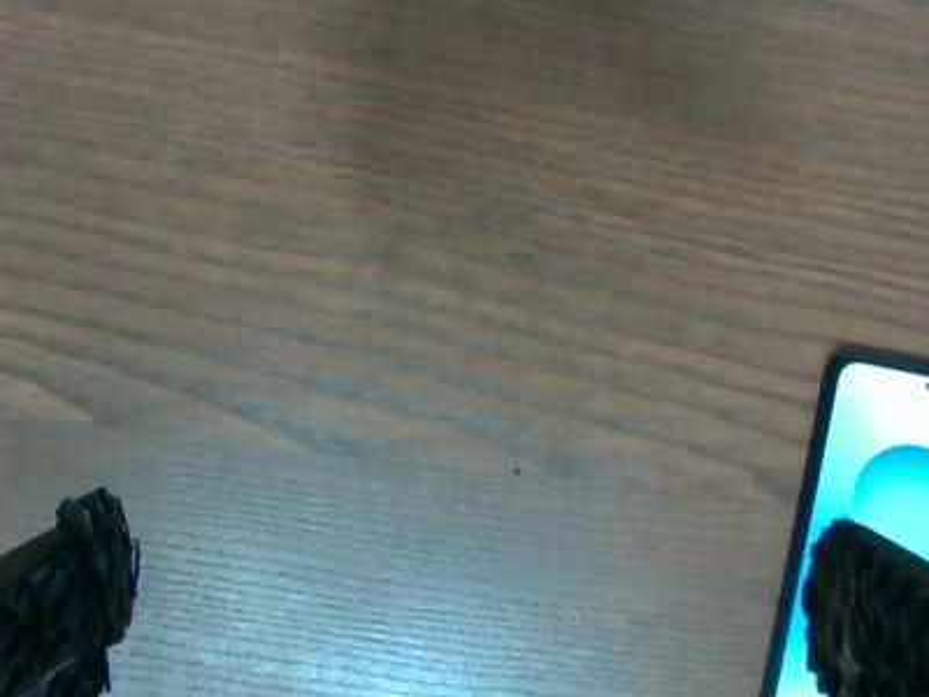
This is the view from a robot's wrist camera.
Relative to the gripper, the phone is on the right.
The remaining forward travel before the fingers are even with the phone is 162 mm.
